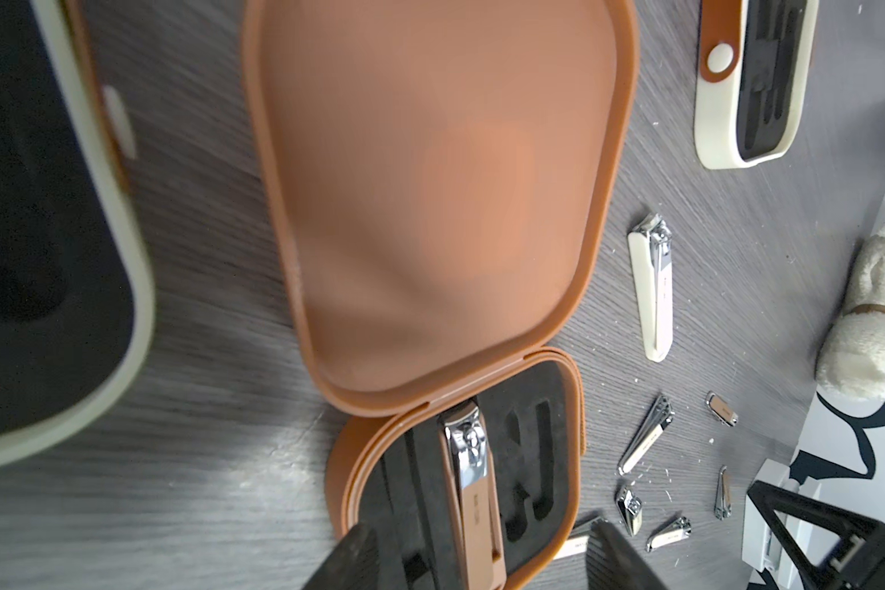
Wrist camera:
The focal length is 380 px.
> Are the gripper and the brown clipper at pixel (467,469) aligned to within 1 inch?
yes
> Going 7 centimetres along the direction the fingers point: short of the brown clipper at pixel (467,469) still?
no
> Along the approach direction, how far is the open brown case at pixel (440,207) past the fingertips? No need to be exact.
4 centimetres
